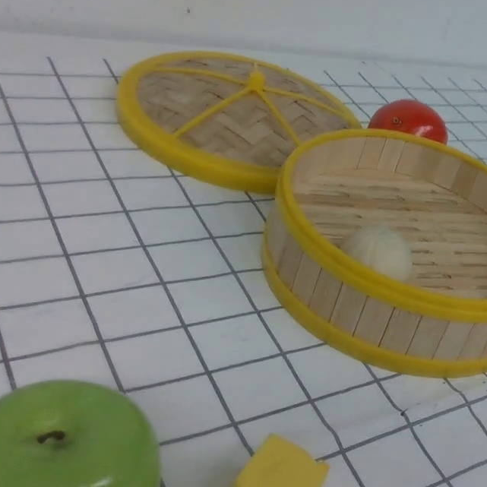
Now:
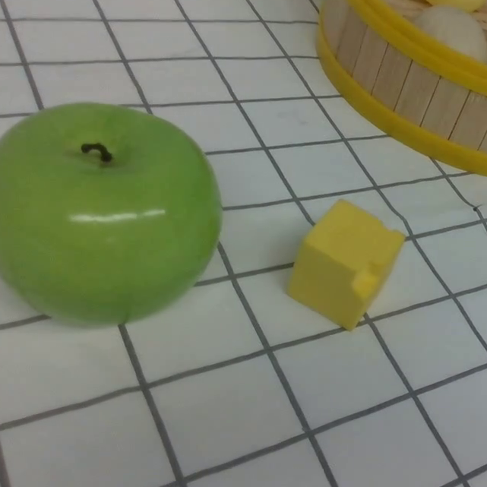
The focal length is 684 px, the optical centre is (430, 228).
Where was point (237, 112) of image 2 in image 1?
[184, 337]
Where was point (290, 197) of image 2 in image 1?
[229, 422]
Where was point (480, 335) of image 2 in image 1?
out of view
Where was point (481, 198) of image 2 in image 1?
[409, 400]
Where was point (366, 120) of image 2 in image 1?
[304, 329]
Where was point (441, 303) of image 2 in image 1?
out of view
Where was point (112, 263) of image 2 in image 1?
out of view
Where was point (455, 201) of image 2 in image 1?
[384, 407]
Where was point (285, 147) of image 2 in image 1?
[227, 368]
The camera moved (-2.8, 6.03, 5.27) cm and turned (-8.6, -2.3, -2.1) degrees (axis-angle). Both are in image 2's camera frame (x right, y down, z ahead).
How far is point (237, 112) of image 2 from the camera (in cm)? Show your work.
In image 1: (184, 337)
Lens distortion: small
With the camera's turn undone = (184, 337) rotated by (8.6, 2.3, 2.1) degrees = (215, 224)
Disparity in y = 224 - 112 = 112 px
Pixels from centre = 224 - 228 = -4 px
Depth = (focal length * move down - pixels from centre * move ahead) / disparity = (684 * 6.03 - (-4) * 5.27) / 112 = (4124.52 - (-21.08)) / 112 = 4145.6 / 112 = 37.0 cm
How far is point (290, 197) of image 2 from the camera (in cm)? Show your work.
In image 1: (229, 422)
Lens distortion: small
With the camera's turn undone = (229, 422) rotated by (8.6, 2.3, 2.1) degrees = (259, 307)
Disparity in y = 307 - 197 = 110 px
Pixels from centre = 307 - 228 = 79 px
Depth = (focal length * move down - pixels from centre * move ahead) / disparity = (684 * 6.03 - 79 * 5.27) / 110 = (4124.52 - 416.33) / 110 = 3708.19 / 110 = 33.7 cm
